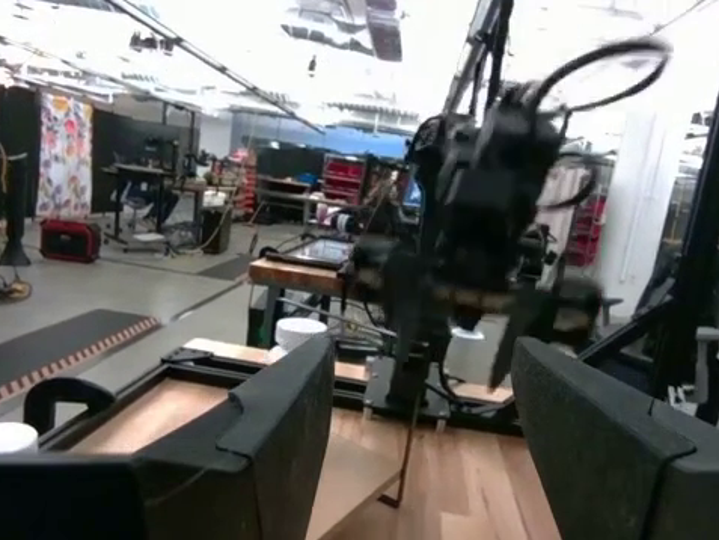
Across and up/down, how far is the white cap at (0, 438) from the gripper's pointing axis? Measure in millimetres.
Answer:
left by 260 mm and down by 149 mm
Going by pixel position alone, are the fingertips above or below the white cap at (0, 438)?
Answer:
above
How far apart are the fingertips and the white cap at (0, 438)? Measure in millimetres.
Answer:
340 mm
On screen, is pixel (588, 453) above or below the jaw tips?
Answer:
below
